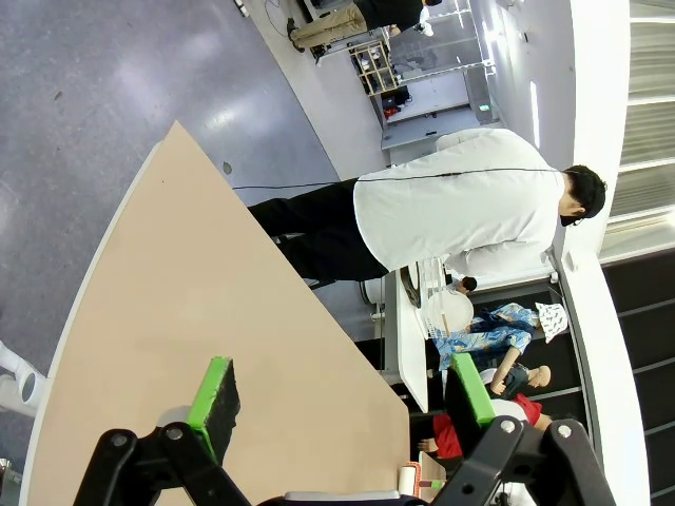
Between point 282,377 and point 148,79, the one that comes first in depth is point 282,377.
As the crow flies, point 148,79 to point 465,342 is two hundred twenty centimetres.
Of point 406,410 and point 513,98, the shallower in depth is point 406,410.
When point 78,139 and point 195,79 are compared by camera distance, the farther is point 195,79.
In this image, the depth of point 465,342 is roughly two hundred twenty centimetres.
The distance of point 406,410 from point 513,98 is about five hundred eight centimetres.
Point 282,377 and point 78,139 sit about one hundred twelve centimetres from each other.
